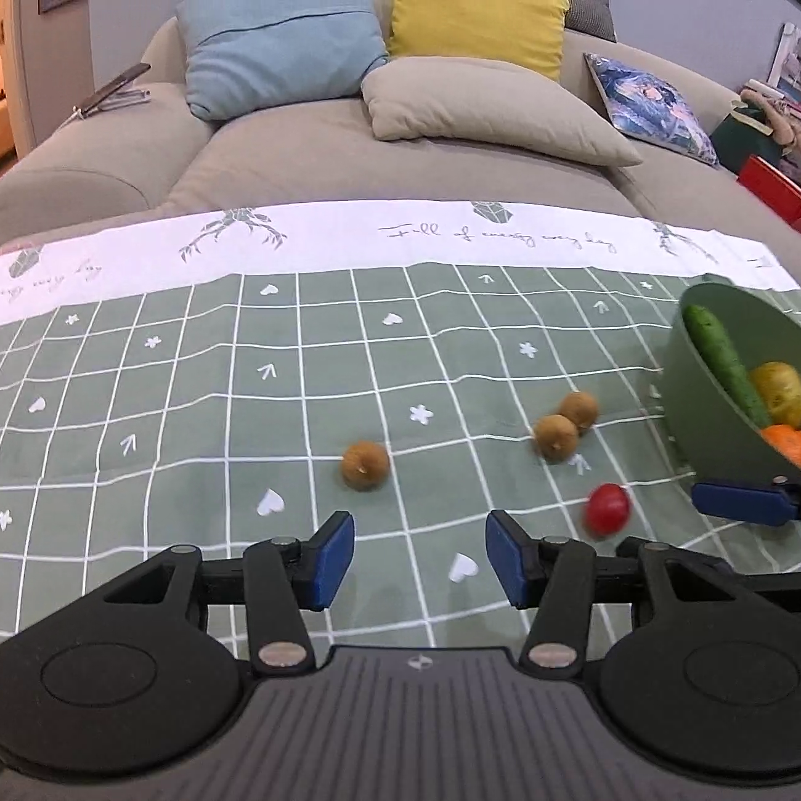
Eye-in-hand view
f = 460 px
**Suppose a caption reads 'the red fruit at (607, 510) appears on the right side of the small brown fruit at (367, 460)'. Is the caption correct?**
yes

**Seen from behind a backlit sign showing this photo, does the small brown fruit at (367, 460) appear to the left or right of the red fruit at (607, 510)?**
right

